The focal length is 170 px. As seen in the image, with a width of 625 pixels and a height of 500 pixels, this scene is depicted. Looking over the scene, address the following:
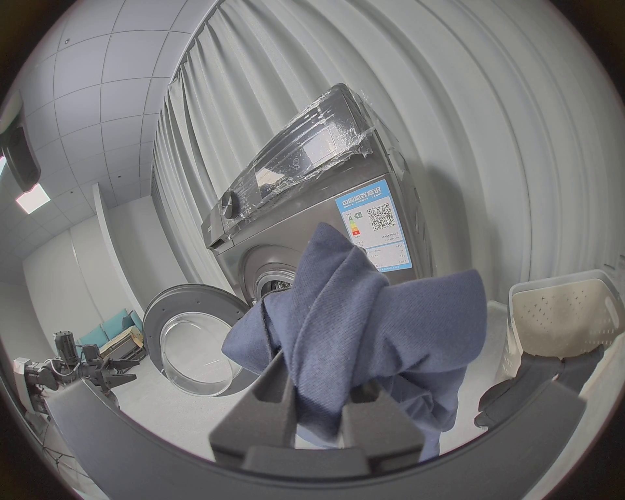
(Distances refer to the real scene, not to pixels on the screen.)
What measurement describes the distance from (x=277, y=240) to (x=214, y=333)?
41.0cm

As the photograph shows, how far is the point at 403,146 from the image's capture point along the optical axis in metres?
0.50

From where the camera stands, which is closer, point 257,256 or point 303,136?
point 303,136

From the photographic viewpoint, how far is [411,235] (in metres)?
0.18

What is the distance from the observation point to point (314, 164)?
0.19m

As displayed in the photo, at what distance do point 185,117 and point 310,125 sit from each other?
1.78 m

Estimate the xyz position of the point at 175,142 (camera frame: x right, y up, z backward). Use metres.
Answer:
(-1.284, 0.999, -1.143)

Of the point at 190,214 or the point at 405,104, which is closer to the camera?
the point at 405,104

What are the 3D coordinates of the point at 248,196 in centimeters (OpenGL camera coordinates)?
(-11.7, 9.6, -29.1)

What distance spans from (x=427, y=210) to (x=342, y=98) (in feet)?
1.81

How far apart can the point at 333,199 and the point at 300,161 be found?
6.5cm

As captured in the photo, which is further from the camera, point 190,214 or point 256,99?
point 190,214

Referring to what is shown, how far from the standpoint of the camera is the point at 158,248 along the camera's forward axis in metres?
2.65

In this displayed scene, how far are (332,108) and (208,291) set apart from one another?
0.54 metres

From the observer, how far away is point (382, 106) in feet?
1.56

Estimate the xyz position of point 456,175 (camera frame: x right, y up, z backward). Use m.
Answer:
(0.469, 0.239, -0.421)

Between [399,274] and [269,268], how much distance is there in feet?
0.90

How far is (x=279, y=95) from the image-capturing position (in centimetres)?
69.2

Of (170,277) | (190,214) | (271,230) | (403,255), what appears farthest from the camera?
(170,277)

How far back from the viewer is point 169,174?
141.1 cm

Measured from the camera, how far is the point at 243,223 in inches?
13.11

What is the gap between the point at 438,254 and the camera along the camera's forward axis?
56.6 cm

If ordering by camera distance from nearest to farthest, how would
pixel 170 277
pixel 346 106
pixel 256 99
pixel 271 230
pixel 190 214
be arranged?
1. pixel 346 106
2. pixel 271 230
3. pixel 256 99
4. pixel 190 214
5. pixel 170 277
